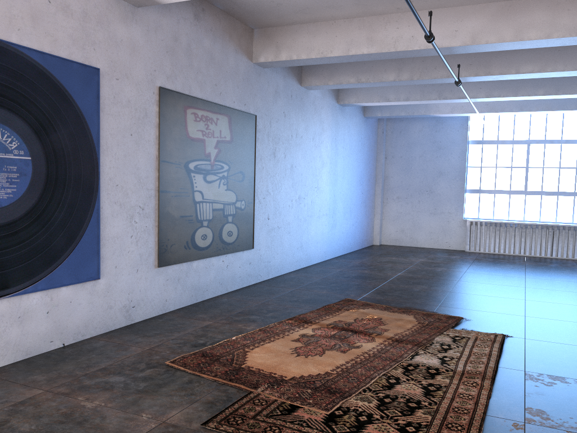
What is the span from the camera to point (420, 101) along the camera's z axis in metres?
10.5

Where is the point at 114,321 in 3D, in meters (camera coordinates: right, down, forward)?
(-2.10, 1.01, 5.35)

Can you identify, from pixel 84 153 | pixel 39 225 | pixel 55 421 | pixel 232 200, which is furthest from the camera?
pixel 232 200

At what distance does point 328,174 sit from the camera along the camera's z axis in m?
10.9

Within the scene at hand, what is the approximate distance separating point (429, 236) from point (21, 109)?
1150 centimetres

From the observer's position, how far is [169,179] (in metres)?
6.02

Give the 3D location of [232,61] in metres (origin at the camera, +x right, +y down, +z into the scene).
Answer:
(-1.11, -2.37, 7.15)

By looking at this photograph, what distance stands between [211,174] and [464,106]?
24.7 feet

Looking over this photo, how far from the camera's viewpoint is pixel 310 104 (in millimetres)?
9754

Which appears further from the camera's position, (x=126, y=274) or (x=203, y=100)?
(x=203, y=100)

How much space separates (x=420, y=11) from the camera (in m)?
6.63

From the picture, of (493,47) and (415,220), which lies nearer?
(493,47)

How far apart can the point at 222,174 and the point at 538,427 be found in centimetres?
507

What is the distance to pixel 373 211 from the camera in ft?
47.0

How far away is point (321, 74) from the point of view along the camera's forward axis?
917 cm

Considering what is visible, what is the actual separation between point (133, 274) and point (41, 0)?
281cm

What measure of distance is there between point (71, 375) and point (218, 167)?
3.63m

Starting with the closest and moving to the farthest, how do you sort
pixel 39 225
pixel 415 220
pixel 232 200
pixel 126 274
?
1. pixel 39 225
2. pixel 126 274
3. pixel 232 200
4. pixel 415 220

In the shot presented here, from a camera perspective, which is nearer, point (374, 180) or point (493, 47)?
point (493, 47)

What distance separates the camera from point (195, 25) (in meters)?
6.32

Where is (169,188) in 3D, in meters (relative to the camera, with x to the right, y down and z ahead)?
(-1.69, -0.47, 6.04)

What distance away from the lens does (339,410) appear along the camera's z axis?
3520 millimetres

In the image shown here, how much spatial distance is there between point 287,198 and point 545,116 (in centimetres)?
783
